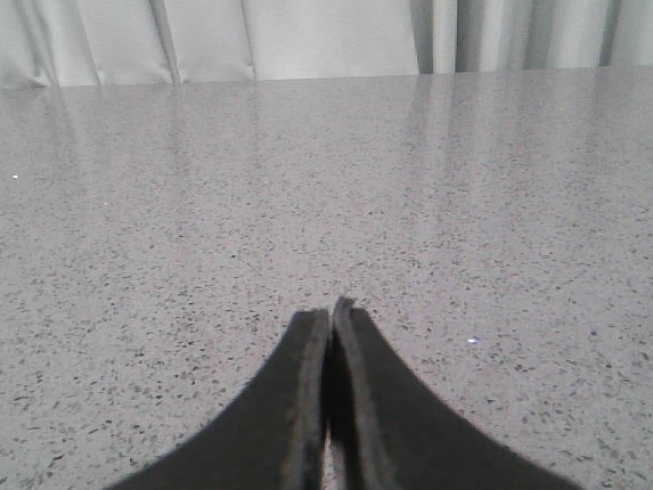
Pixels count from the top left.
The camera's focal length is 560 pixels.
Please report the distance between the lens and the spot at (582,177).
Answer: 0.369 metres, roughly.
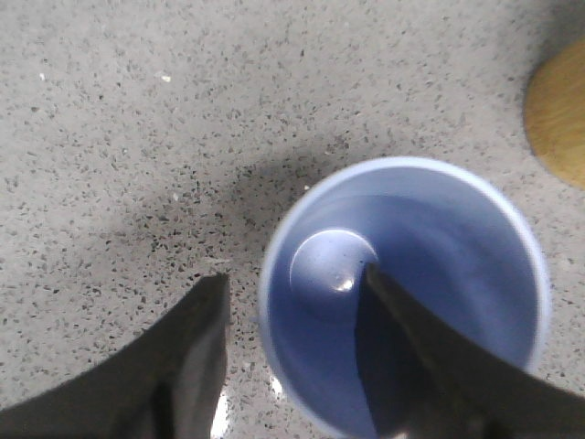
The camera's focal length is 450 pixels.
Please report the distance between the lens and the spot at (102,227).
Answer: 0.213 metres, roughly.
